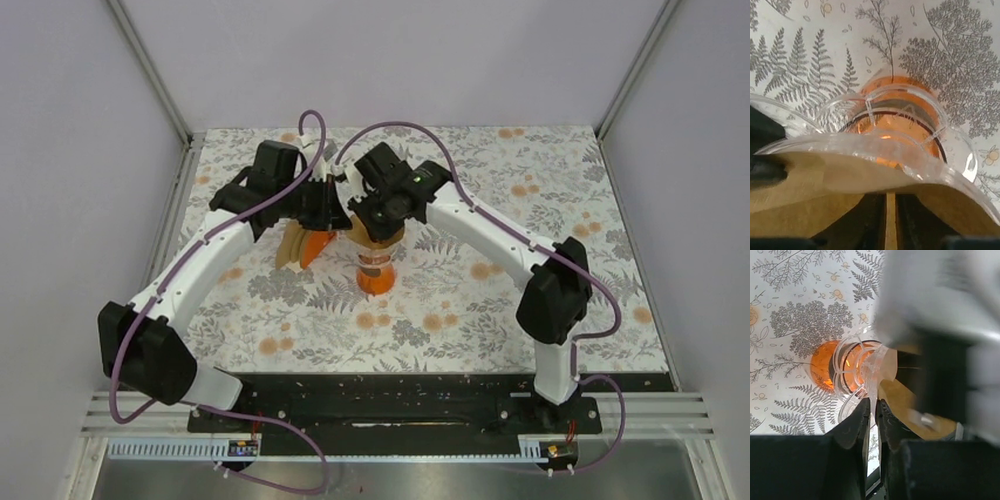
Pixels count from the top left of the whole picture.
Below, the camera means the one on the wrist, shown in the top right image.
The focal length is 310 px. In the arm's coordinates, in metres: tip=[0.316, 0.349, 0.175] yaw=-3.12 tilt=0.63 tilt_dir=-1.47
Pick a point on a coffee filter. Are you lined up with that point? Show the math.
Coffee filter: pixel (835, 195)
Where the gripper would land if lowered straight down: (900, 129)
Error right in the image ~ -0.016 m
Error up in the image ~ 0.012 m (measured parallel to the ground, though from here the point appears below the landing spot)
Image right, in the arm's axes = (cos(yaw), sin(yaw)) = (cos(-3.12), sin(-3.12)) = (-1.000, -0.022)
Image up, in the arm's axes = (-sin(yaw), cos(yaw)) = (0.022, -1.000)
Move = error right * image right + error up * image up = -0.016 * (-1.000, -0.022) + 0.012 * (0.022, -1.000) = (0.016, -0.012) m
New position = tip + move = (0.316, 0.349) + (0.016, -0.012) = (0.332, 0.337) m
Length of the move = sqrt(0.016**2 + (-0.012)**2) = 0.02000 m
Lined up (within 0.02 m)? 0.02000 >= 0.02, so no
